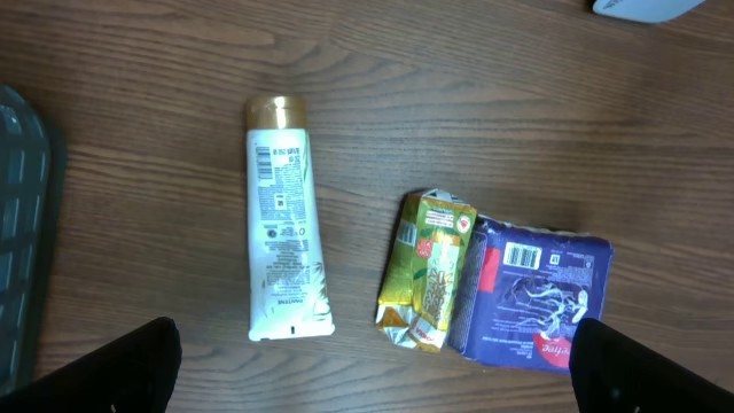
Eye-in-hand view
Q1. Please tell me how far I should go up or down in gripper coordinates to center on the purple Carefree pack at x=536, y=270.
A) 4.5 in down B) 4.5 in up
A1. A) 4.5 in down

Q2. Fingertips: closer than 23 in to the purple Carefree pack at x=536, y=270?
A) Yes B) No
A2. A) Yes

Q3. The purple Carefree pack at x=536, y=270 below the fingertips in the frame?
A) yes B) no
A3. B) no

